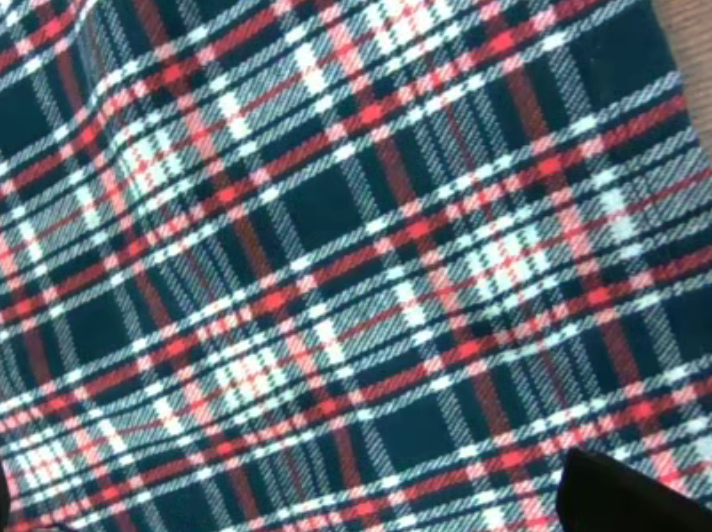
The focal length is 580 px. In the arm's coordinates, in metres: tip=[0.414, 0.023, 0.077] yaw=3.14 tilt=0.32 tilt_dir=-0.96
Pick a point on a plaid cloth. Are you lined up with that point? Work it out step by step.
Plaid cloth: pixel (228, 222)
Where the gripper would land: (349, 331)
Gap right in the picture ≈ -0.038 m
Gap up in the picture ≈ 0.033 m
Picture right, in the arm's axes = (cos(yaw), sin(yaw)) = (cos(3.14), sin(3.14)) = (-1.000, 0.002)
Picture up, in the arm's axes = (-sin(yaw), cos(yaw)) = (-0.002, -1.000)
Move = gap right × picture right + gap up × picture up = -0.038 × (-1.000, 0.002) + 0.033 × (-0.002, -1.000) = (0.038, -0.033) m
Goal = tip + move = (0.414, 0.023) + (0.038, -0.033) = (0.452, -0.010) m
Length of the move = √(0.038² + (-0.033)²) = 0.050 m
Lined up (within 0.02 m)? 0.050 ≥ 0.02, so no
